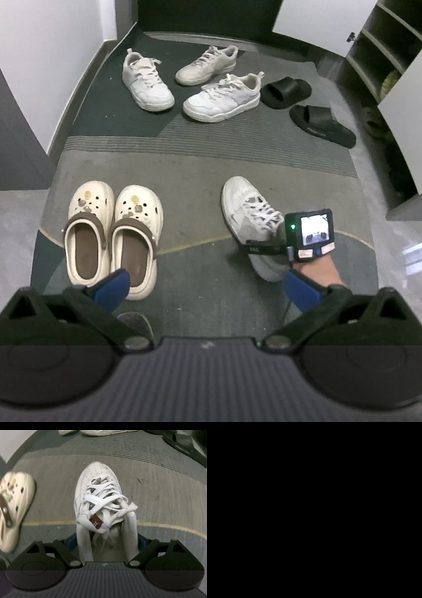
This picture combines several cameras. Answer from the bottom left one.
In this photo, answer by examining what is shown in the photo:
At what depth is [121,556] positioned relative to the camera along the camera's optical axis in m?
0.170

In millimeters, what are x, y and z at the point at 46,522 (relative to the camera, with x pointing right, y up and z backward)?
(-146, -23, -229)

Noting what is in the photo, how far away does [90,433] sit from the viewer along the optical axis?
0.322 metres

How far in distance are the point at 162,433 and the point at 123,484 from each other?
435 millimetres

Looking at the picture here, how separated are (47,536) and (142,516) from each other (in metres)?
0.232

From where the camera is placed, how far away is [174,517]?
8.33 inches

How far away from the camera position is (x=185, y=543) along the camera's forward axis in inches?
7.37

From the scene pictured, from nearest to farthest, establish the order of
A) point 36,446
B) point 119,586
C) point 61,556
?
point 119,586 → point 61,556 → point 36,446

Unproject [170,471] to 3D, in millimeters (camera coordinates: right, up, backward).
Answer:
(219, 137, -257)

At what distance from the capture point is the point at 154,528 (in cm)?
20.9

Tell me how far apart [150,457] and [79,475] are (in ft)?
0.803

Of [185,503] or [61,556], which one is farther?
[185,503]

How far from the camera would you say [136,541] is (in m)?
0.115

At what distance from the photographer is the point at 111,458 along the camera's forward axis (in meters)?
0.284

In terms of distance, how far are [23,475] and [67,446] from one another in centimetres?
22.1

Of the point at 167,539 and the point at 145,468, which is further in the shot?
the point at 145,468

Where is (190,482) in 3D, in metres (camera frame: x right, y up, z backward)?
(0.299, 0.106, -0.240)

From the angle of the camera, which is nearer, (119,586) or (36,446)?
(119,586)

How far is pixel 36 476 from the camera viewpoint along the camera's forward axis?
290mm

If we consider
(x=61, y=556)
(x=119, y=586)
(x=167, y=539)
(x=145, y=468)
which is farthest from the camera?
(x=145, y=468)

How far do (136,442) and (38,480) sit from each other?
399mm

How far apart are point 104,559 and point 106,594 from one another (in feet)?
0.476

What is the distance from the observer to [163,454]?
0.286m
